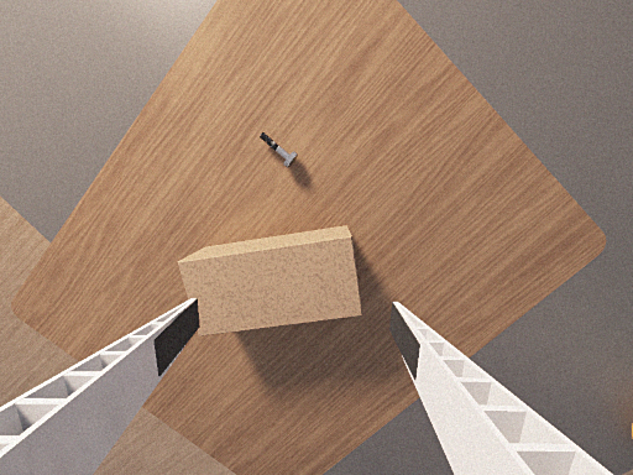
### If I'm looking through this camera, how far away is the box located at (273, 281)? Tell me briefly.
0.187 m or so.

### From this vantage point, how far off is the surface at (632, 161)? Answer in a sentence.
That's 0.203 m.

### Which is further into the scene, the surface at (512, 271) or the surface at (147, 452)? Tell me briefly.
The surface at (147, 452).

